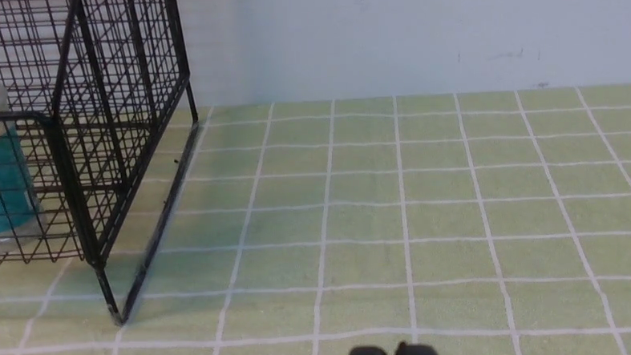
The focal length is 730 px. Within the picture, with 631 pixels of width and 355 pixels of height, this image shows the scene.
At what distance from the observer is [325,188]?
475 millimetres

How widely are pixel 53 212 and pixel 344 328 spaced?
206mm

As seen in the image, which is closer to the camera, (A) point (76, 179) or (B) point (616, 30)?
(A) point (76, 179)

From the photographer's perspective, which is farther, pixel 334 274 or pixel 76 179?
pixel 334 274

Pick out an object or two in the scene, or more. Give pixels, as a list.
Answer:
- rack [73,111]

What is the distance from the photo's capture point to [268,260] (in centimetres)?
41.2

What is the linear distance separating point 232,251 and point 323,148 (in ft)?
0.421

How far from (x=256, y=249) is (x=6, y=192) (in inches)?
5.26

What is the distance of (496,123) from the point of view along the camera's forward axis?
0.534m

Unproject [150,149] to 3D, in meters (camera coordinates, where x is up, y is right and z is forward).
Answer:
(0.017, -0.100, 0.453)

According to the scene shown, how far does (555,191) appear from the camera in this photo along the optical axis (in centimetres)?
44.8

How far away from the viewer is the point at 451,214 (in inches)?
17.14

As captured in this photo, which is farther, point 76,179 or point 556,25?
point 556,25

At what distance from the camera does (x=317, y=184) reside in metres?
0.481

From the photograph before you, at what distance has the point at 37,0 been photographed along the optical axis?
1.789ft

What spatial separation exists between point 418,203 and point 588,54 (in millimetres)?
212

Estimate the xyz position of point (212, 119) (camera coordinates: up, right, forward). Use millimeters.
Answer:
(46, -81, 580)

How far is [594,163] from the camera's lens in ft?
1.545
